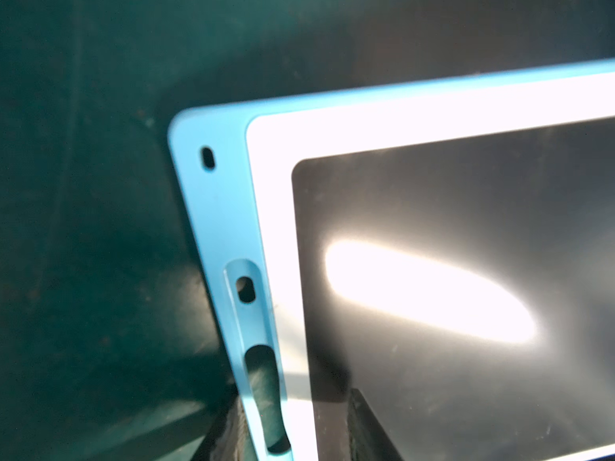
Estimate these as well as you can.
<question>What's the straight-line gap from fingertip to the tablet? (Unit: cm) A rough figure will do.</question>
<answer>7 centimetres</answer>
